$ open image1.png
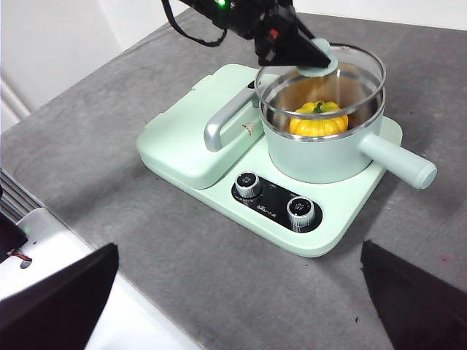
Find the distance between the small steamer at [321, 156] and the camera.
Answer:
40.0 centimeters
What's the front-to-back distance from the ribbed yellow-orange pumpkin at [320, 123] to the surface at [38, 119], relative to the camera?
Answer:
41.1 centimeters
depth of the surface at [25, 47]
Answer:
131.2 centimeters
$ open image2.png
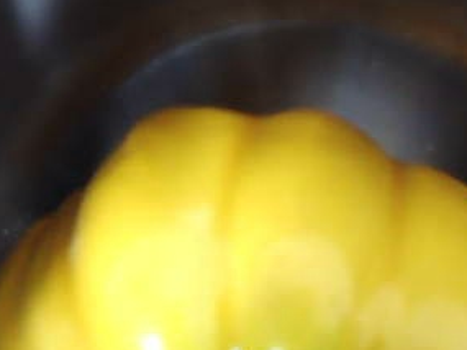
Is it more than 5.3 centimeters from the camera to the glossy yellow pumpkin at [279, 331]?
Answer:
Yes
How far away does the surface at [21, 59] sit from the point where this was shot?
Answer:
12.7 centimeters
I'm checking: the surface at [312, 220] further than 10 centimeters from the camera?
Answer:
No
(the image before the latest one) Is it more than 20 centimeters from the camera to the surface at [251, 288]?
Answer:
Yes
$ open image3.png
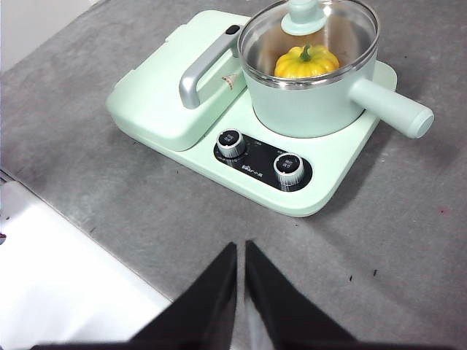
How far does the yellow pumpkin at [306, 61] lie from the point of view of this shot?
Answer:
40.4 centimeters
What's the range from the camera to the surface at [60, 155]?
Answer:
57.1 centimeters
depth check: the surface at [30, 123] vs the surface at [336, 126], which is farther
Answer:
The surface at [30, 123]
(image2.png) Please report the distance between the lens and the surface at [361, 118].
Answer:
13.4 centimeters
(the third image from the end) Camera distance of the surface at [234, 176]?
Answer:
47.9 centimeters
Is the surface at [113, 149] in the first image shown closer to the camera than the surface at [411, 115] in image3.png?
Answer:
No
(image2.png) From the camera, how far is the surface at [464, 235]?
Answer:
8.1 centimeters
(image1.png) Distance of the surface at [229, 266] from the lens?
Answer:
44.9 centimeters
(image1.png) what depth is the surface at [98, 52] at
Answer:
153.7 centimeters
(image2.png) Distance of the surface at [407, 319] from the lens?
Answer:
7.3 centimeters
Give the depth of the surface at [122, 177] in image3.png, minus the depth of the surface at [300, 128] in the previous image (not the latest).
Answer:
42.3 centimeters
